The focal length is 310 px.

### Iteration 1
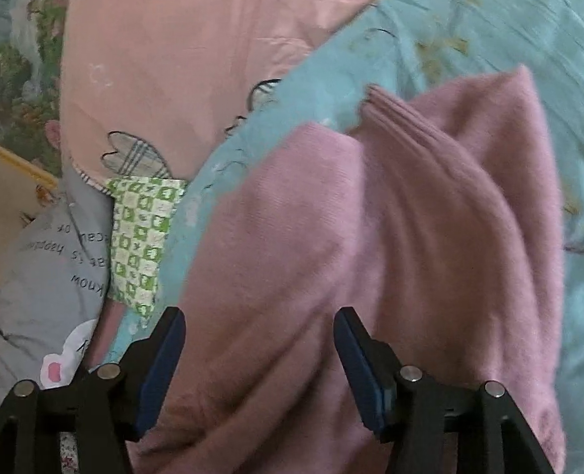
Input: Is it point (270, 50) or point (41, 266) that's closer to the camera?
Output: point (270, 50)

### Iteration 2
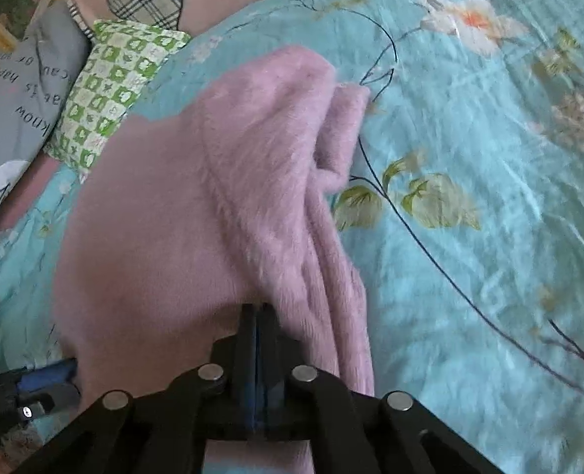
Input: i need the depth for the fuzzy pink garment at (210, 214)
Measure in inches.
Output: ~5.3 inches
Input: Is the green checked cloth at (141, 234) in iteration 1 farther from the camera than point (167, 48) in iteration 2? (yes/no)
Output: yes
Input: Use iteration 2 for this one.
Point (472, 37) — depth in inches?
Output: ~7.7 inches
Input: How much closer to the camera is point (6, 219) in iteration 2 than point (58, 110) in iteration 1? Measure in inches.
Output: 13.2 inches
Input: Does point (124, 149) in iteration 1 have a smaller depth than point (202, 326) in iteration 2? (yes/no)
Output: no
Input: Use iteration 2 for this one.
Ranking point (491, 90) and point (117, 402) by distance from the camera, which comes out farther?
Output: point (491, 90)
